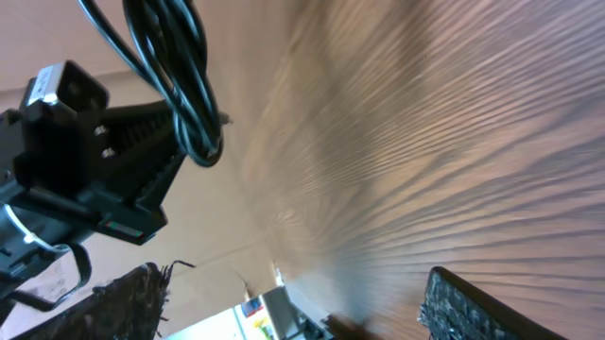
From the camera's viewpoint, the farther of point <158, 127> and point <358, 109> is point <358, 109>.
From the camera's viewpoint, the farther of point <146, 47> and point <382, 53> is point <382, 53>.
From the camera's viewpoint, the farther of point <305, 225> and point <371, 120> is point <305, 225>.
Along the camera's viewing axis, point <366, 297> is 36.0 cm out.
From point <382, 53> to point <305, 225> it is 33.3 cm.
